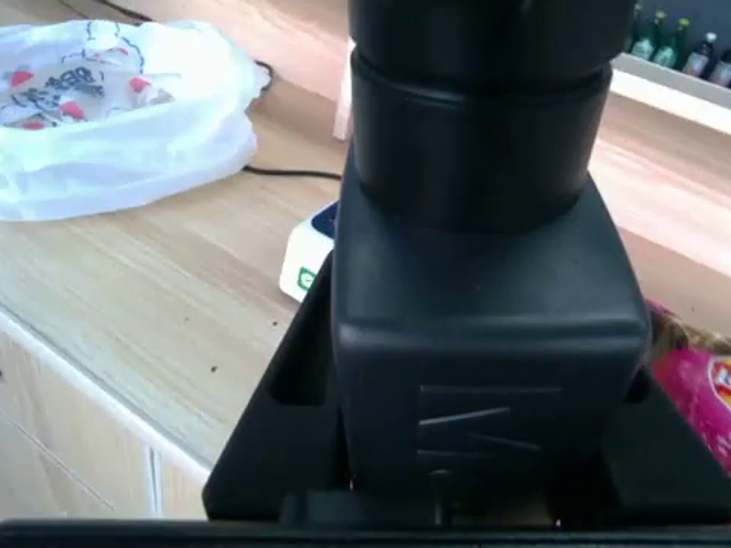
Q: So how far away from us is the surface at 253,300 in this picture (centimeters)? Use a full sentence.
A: The camera sees the surface at 253,300 at a depth of 32.9 cm.
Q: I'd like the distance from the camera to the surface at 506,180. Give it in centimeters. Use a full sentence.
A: The range from the camera to the surface at 506,180 is 6.1 cm.
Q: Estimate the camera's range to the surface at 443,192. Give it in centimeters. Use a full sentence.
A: The estimated depth of the surface at 443,192 from the camera is 6.3 cm.
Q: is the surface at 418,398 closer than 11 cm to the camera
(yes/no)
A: Yes.
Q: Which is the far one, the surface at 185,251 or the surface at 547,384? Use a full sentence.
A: Between the surface at 185,251 and the surface at 547,384, the one lying at greater depth is the surface at 185,251.
